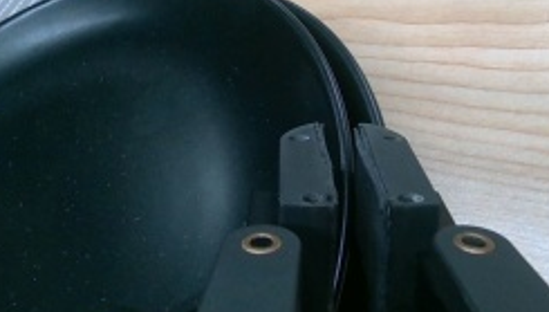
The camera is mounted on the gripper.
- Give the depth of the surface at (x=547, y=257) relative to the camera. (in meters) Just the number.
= 0.128
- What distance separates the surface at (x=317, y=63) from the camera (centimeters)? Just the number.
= 13.4
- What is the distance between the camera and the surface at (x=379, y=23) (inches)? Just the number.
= 7.7
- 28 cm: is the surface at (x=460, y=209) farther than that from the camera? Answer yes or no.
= No
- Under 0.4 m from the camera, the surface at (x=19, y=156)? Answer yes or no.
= Yes
